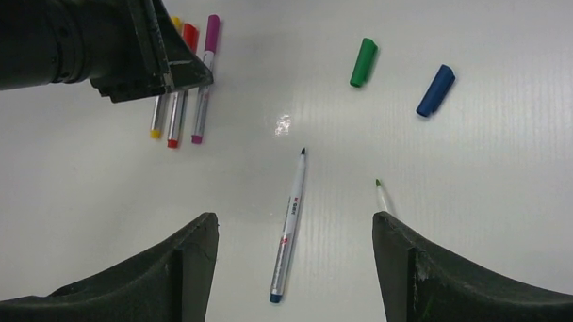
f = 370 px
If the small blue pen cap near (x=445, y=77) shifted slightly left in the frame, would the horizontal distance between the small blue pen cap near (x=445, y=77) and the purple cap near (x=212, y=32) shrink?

Yes.

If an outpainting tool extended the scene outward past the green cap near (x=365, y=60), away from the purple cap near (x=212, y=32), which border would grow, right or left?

Right.

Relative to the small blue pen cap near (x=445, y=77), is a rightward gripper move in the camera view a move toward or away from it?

Toward.

